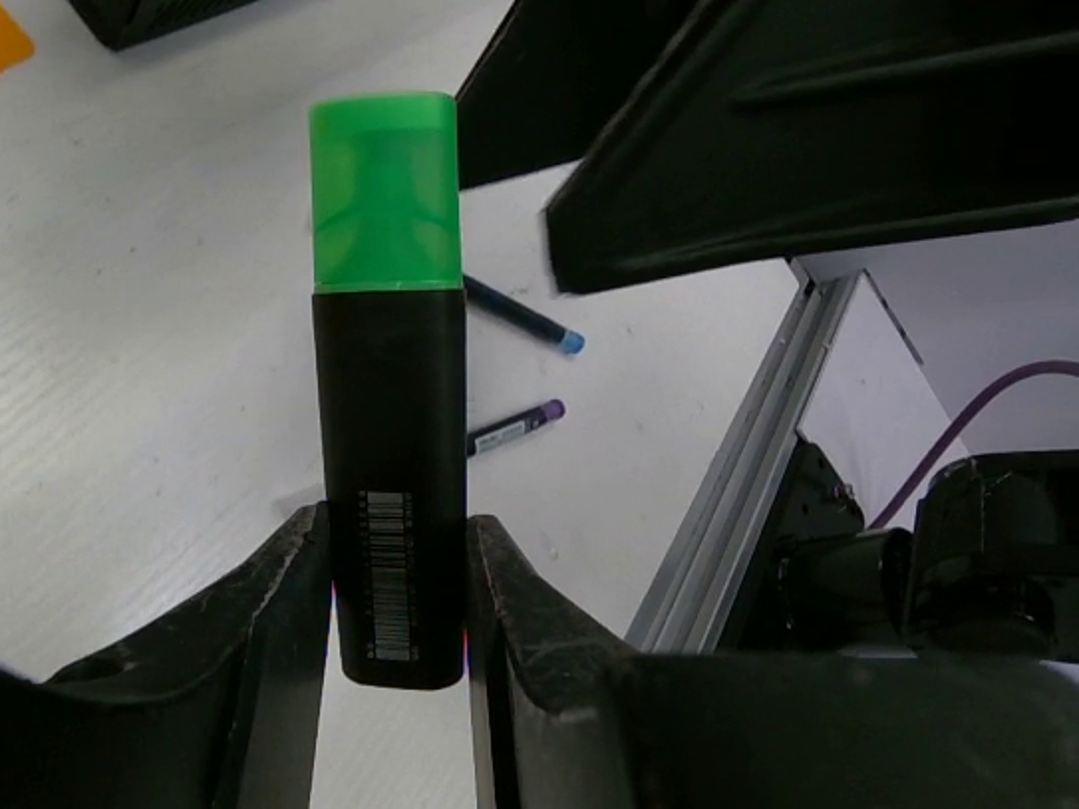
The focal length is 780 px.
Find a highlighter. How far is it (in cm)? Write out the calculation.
Position in the image: (388, 305)
Endpoints: (385, 96), (393, 686)
Size in the image = √((393 - 385)² + (686 - 96)²) = 590 px
Actual size ≈ 10.3 cm
Distance from the camera = focal length × actual size / size in the image = 780 × 10.3 / 590 = 13.6 cm
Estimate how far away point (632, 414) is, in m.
0.39
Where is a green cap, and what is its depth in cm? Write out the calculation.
Position in the image: (384, 152)
Endpoints: (382, 96), (388, 289)
Size in the image = √((388 - 382)² + (289 - 96)²) = 193 px
Actual size ≈ 3.1 cm
Distance from the camera = focal length × actual size / size in the image = 780 × 3.1 / 193 = 12.5 cm
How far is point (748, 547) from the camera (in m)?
0.41
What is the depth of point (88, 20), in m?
0.26
